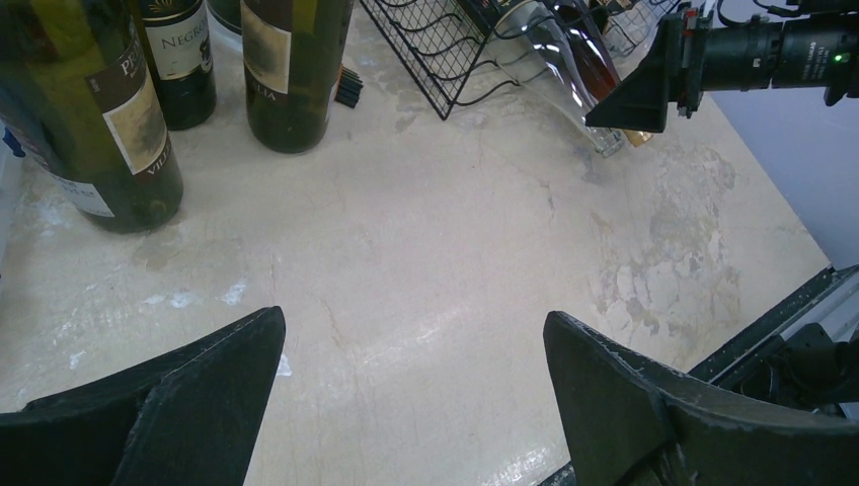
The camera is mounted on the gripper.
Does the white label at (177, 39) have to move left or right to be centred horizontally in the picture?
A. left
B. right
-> B
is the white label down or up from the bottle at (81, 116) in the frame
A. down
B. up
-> B
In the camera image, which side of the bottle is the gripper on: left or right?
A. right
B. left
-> A
